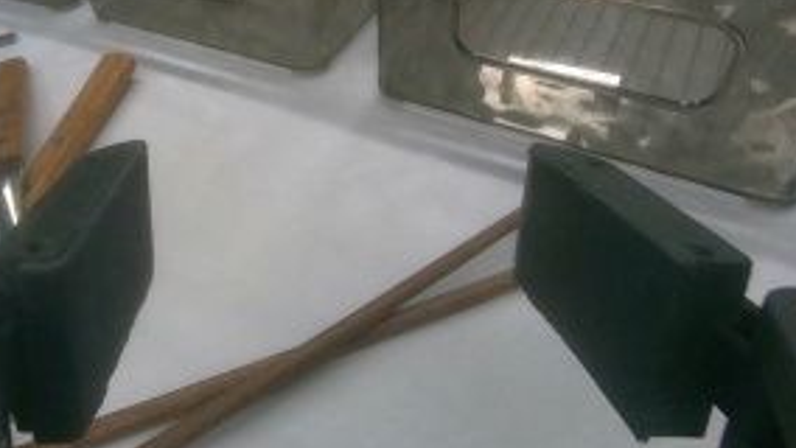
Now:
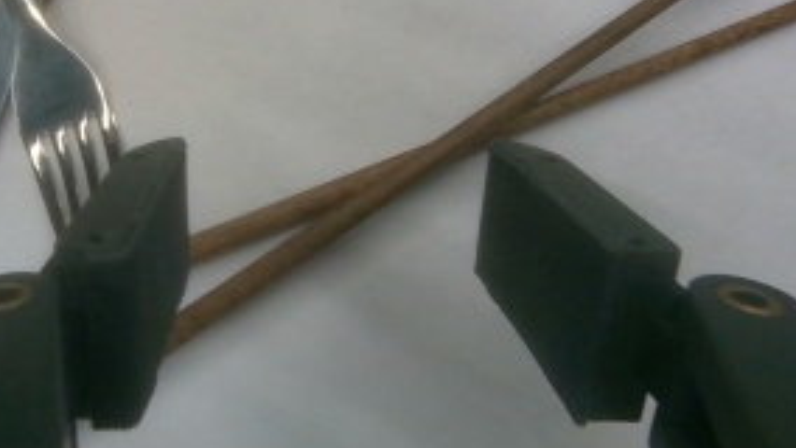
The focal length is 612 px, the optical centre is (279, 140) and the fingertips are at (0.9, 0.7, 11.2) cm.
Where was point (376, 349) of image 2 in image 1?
out of view
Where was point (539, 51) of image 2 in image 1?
[412, 269]
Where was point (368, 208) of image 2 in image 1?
[241, 401]
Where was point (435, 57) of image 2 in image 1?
[328, 273]
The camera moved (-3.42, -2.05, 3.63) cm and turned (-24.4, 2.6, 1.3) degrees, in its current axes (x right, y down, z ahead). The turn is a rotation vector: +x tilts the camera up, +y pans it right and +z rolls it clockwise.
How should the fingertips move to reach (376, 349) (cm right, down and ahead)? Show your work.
In image 1: out of view, so can't triangulate
Depth ~ 13.2 cm
Right of the camera = (x - centre x) * depth / focal length = (376 - 279) * 13.2 / 612 = 2.1 cm
Down from the camera = (y - centre y) * depth / focal length = (349 - 140) * 13.2 / 612 = 4.5 cm
Offset = (right, down, depth) - fingertips = (2.1, 4.5, 13.2) - (0.9, 0.7, 11.2) = (1.2, 3.8, 2.0) cm
Is that point where the fingertips would close? no
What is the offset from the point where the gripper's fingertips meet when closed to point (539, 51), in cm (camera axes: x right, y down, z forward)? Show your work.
In image 1: (412, 269)
Lens distortion: small
Corrected for the turn = (412, 269) rotated by (24.4, -2.6, -1.3) degrees = (383, 2)
Shift in x = 383 - 539 = -156 px
Pixels from centre = 383 - 279 = 104 px
Depth = (focal length * move right - pixels from centre * move ahead) / shift = (612 * (-3.42) - 104 * 3.63) / (-156) = (-2093.04 - 377.52) / (-156) = -2470.56 / (-156) = 15.8 cm
Right of the camera = (x - centre x) * depth / focal length = (539 - 279) * 15.8 / 612 = 6.7 cm
Down from the camera = (y - centre y) * depth / focal length = (51 - 140) * 15.8 / 612 = -2.3 cm
Offset = (right, down, depth) - fingertips = (6.7, -2.3, 15.8) - (0.9, 0.7, 11.2) = (5.8, -3.0, 4.6) cm
Is that point where the fingertips would close? no
